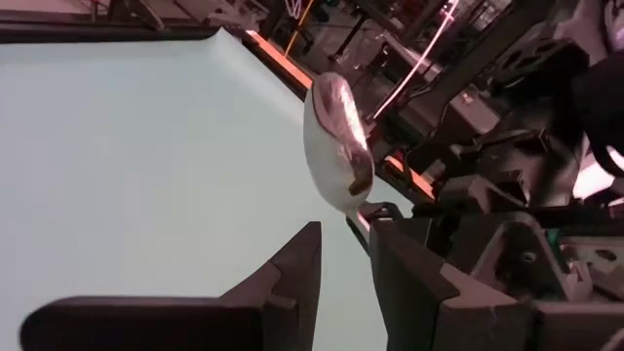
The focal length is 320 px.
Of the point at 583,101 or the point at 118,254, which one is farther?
the point at 118,254

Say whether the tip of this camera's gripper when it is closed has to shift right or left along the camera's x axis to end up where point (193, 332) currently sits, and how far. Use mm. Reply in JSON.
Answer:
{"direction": "left", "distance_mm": 24}

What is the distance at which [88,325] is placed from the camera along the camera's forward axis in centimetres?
3.5

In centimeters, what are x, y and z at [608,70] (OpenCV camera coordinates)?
(16.1, -5.9, 17.1)

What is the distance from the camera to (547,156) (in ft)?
0.568

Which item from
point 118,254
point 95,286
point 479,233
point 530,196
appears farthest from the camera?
point 118,254

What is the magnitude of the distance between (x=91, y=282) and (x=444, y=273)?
0.785ft

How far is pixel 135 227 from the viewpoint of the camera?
25.8 cm

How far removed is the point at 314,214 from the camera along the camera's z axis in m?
0.408

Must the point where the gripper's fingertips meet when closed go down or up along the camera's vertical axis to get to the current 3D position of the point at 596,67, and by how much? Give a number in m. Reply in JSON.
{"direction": "up", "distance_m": 0.083}

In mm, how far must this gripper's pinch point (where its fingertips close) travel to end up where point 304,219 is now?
282

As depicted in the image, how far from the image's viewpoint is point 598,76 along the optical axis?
17.5 cm

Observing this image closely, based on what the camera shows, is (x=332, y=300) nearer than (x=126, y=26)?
Yes

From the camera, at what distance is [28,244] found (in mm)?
209

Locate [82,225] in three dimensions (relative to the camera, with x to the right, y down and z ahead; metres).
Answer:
(-0.175, 0.035, 0.236)

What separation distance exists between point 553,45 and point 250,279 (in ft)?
0.832

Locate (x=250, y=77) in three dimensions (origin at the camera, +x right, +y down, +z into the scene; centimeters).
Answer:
(-11.3, -17.7, 54.9)

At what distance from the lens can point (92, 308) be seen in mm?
35

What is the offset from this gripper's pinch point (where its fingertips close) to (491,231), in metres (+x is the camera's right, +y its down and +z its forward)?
(0.063, 0.003, 0.020)

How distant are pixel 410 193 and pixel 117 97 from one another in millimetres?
485

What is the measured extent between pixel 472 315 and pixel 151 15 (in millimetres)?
536

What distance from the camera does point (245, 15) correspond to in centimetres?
268.9

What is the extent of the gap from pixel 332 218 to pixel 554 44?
291 millimetres

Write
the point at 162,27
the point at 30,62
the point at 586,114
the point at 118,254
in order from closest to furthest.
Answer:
the point at 586,114 → the point at 118,254 → the point at 30,62 → the point at 162,27

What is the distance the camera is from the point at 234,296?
0.056 meters

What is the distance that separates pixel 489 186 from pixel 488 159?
45 millimetres

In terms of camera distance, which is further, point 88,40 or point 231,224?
point 88,40
